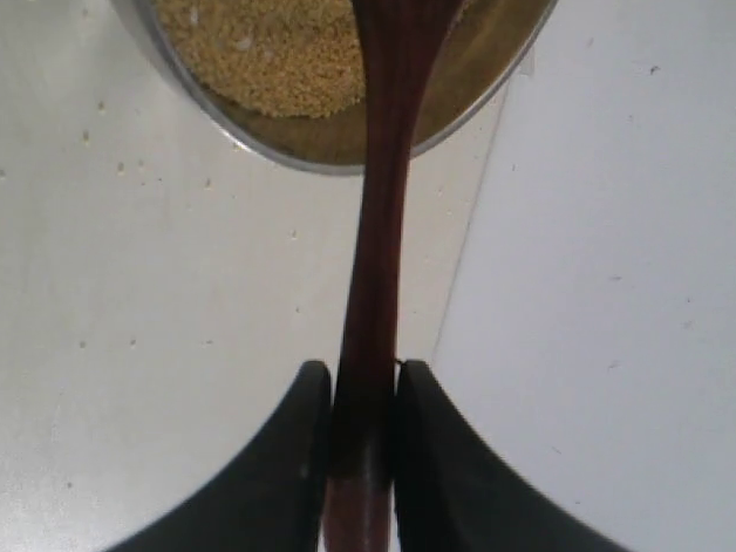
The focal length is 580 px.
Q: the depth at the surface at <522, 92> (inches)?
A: 11.5 inches
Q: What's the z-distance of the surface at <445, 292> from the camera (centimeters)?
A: 37.1 centimeters
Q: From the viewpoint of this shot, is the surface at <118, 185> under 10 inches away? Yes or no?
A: yes
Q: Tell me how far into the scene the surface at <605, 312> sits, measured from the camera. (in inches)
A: 11.7 inches
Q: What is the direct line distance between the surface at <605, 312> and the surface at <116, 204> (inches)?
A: 9.2 inches
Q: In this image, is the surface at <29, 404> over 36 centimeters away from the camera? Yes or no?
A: no
